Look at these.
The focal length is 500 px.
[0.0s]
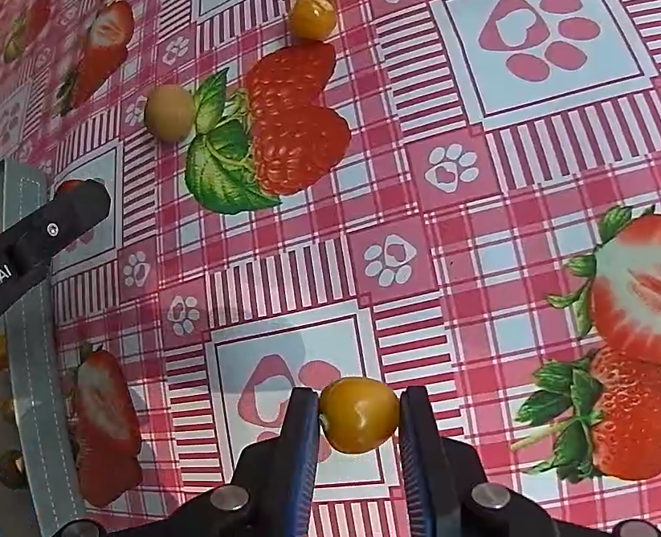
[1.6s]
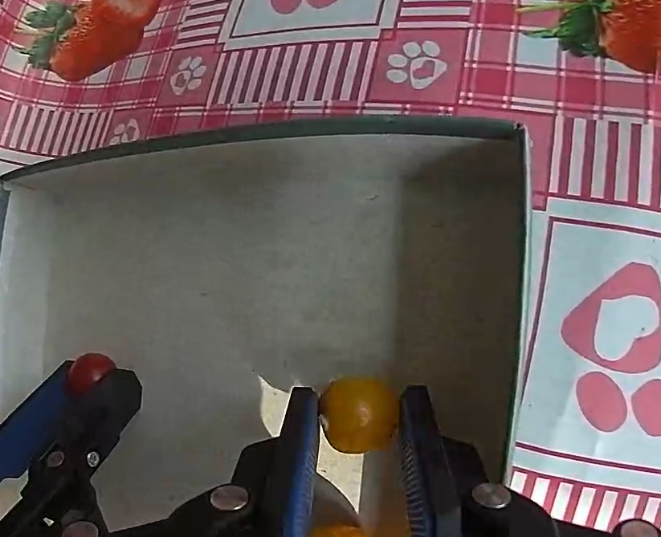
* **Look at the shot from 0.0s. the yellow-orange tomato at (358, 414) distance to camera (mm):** 114
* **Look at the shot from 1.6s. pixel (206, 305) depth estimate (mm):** 161
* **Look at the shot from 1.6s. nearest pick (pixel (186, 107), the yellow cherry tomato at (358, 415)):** yellow cherry tomato at (358, 415)
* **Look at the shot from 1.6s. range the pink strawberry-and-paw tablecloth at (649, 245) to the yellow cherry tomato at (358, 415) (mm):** 87
